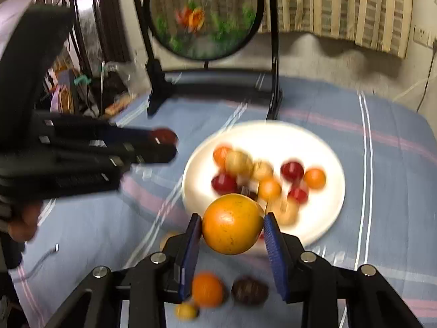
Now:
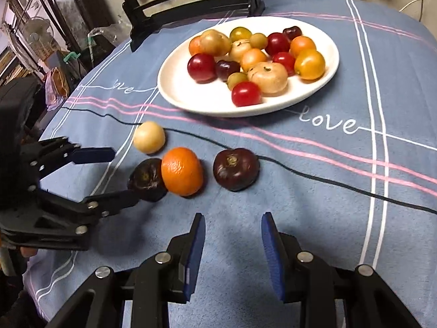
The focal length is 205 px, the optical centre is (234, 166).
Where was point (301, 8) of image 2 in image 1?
[317, 108]
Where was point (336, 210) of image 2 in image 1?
hidden
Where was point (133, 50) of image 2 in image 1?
[149, 114]
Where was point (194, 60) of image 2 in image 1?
[219, 180]
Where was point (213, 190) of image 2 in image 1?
[229, 306]
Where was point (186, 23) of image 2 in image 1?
[204, 101]
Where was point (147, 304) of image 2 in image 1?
on the gripper
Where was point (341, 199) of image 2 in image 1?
hidden
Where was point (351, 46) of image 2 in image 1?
[357, 168]
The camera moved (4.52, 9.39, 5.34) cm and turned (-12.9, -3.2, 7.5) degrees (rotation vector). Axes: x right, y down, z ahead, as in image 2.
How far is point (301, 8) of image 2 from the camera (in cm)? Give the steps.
In image 1: (317, 108)
Lens distortion: too large to triangulate
Estimated depth ≈ 33.8 cm
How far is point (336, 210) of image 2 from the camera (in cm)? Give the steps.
In image 1: hidden, so can't triangulate
Estimated depth ≈ 15.2 cm
